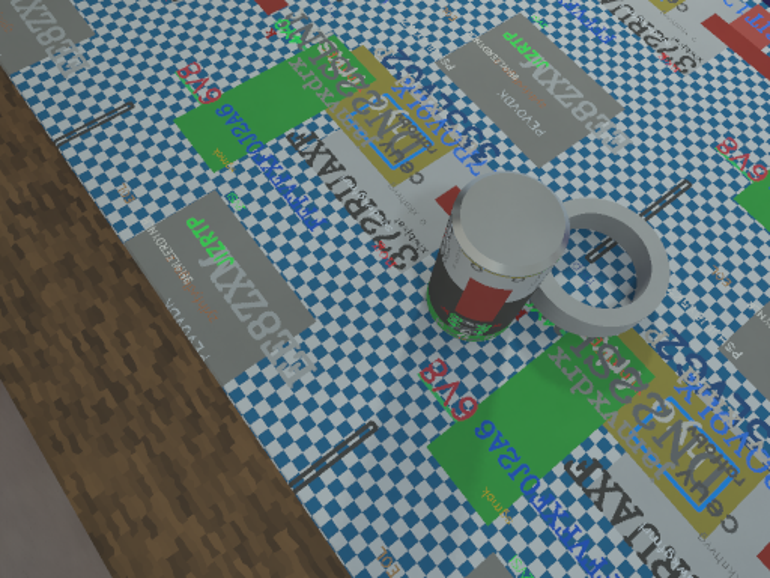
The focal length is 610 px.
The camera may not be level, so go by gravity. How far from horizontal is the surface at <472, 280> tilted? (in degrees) Approx. 90 degrees
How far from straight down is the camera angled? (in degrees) Approx. 23 degrees
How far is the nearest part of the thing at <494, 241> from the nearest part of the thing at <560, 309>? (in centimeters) Approx. 0.9 centimeters
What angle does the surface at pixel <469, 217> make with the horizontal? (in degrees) Approx. 0 degrees
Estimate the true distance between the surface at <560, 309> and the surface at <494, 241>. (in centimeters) Approx. 12.0 centimeters
